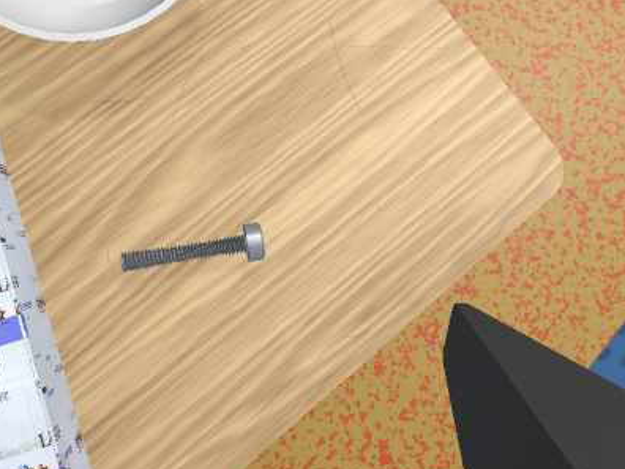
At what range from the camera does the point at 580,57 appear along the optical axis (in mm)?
276

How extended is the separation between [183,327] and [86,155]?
81 mm

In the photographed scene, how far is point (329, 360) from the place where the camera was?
0.249 m

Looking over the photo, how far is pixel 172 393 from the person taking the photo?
0.777 ft

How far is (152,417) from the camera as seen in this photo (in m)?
0.235

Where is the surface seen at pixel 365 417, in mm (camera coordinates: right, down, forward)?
(21, 76, 253)

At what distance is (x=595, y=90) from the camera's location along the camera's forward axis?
0.277 m

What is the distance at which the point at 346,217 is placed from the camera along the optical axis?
25.2cm

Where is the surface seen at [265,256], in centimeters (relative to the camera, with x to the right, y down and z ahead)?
(-2.0, 0.9, 24.5)

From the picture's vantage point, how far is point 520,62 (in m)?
0.270

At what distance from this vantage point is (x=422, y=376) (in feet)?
0.846

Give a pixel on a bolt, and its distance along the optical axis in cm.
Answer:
(199, 250), 23.0 cm
